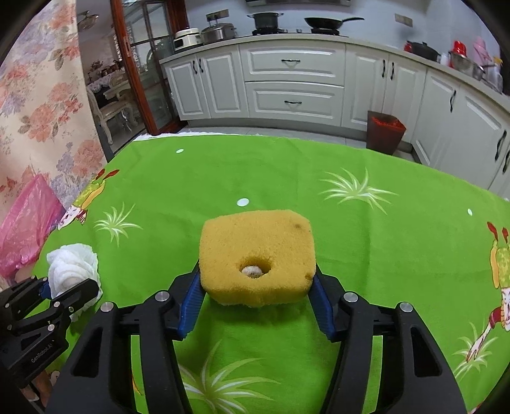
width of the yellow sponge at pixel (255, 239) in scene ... 63 mm
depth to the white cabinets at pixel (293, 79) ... 1140 mm
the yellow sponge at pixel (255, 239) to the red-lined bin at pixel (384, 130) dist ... 1249 mm
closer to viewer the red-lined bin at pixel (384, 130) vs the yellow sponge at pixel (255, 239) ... the yellow sponge
